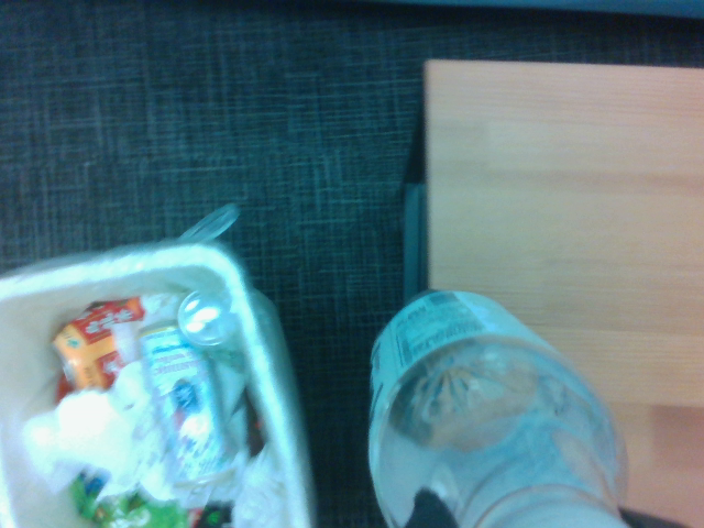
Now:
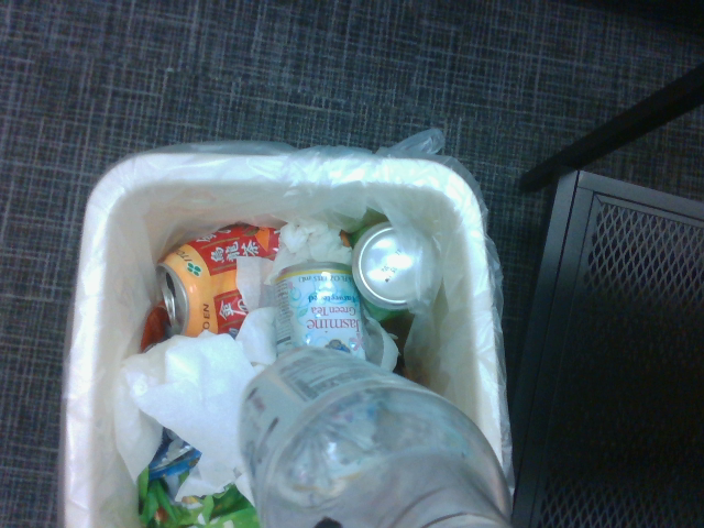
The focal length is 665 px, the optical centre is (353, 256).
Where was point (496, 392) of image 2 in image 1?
[274, 403]
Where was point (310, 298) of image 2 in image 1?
[154, 352]
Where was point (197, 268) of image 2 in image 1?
[74, 343]
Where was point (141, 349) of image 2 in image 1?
[47, 412]
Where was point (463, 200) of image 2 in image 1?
[223, 268]
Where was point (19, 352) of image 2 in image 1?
hidden
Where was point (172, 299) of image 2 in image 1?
[65, 370]
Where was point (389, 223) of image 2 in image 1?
[200, 286]
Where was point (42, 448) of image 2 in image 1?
hidden
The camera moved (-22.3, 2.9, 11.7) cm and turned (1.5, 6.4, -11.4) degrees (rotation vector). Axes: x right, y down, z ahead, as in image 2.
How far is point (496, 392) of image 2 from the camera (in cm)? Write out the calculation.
In image 1: (274, 403)
Lens distortion: small
Without the rotation = (274, 403) rotated by (-1.5, -6.4, 11.4) degrees = (167, 398)
Shift in x = 167 - 496 = -329 px
Pixels from centre = 167 - 353 = -186 px
Depth = (focal length * move right - pixels from centre * move ahead) / shift = (665 * (-22.3) - (-186) * 11.7) / (-329) = (-14829.5 - (-2176.2)) / (-329) = -12653.3 / (-329) = 38.5 cm
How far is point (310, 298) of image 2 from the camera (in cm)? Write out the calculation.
In image 1: (154, 352)
Lens distortion: small
Without the rotation = (154, 352) rotated by (-1.5, -6.4, 11.4) degrees = (52, 323)
Shift in x = 52 - 310 = -258 px
Pixels from centre = 52 - 353 = -301 px
Depth = (focal length * move right - pixels from centre * move ahead) / shift = (665 * (-22.3) - (-301) * 11.7) / (-258) = (-14829.5 - (-3521.7)) / (-258) = -11307.8 / (-258) = 43.8 cm
